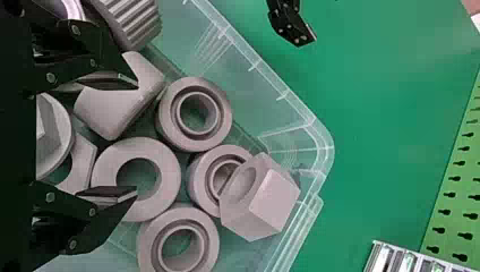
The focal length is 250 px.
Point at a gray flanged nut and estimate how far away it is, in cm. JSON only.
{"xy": [193, 93], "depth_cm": 32.2}
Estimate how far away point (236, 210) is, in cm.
26.6
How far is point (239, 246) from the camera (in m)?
0.30
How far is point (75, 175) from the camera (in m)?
0.25
